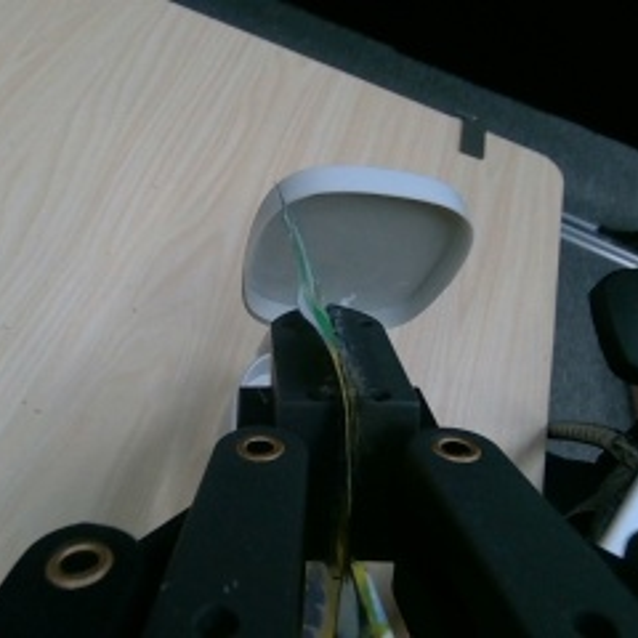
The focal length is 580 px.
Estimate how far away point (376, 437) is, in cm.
8.2
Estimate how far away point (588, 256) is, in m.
1.363
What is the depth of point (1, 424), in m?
0.288
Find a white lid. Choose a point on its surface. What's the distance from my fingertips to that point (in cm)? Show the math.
Where the fingertips would meet: pixel (323, 352), depth ≈ 11.2 cm
White lid: pixel (373, 253), depth ≈ 20.4 cm
Forward = object depth − fingertip depth = 20.4 − 11.2 = 9.2 cm
Right of the fingertips ≈ 2.6 cm
Down from the fingertips ≈ -2.9 cm
Total distance = √(forward² + right² + down²) = √(9.2² + 2.6² + (-2.9)²) = 10.0 cm
